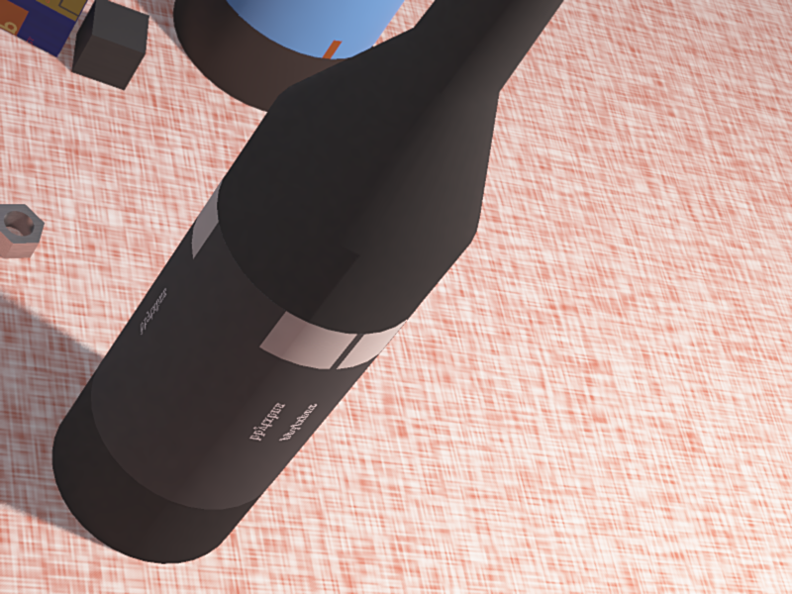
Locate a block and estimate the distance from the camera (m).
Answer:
(110,44), 0.843 m

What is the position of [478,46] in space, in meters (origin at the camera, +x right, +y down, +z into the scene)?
(0.023, -0.071, 0.563)

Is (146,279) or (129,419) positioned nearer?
(129,419)

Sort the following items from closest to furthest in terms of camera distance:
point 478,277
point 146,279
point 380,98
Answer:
point 380,98 → point 146,279 → point 478,277

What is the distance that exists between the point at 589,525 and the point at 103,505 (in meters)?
0.23

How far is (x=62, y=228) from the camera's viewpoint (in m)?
0.80

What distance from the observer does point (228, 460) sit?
2.217 ft

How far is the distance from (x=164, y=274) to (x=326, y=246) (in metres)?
0.09

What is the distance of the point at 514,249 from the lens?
3.039 feet

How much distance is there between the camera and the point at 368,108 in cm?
58.4

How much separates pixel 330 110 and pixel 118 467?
0.17 meters

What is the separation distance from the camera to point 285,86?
0.89m

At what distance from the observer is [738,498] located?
899mm

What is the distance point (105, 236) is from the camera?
2.652 ft

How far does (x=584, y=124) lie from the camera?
1.01 m

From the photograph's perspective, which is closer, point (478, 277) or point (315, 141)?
point (315, 141)

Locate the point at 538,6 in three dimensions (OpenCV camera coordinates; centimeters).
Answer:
(4.0, -8.1, 55.3)

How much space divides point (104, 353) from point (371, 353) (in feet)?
0.54
